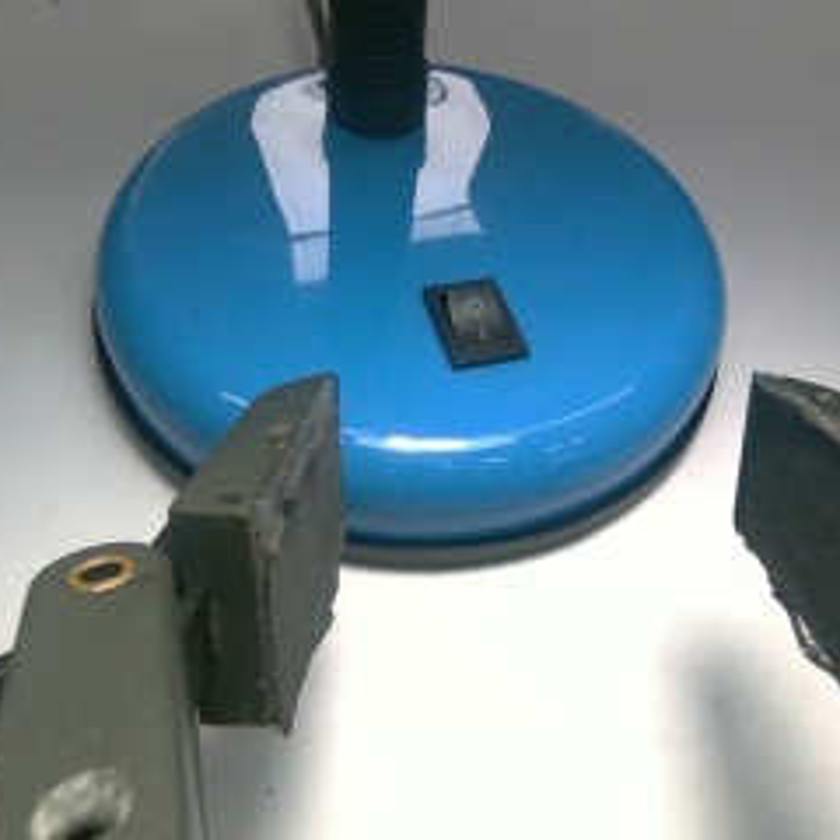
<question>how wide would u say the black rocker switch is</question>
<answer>1.4cm</answer>
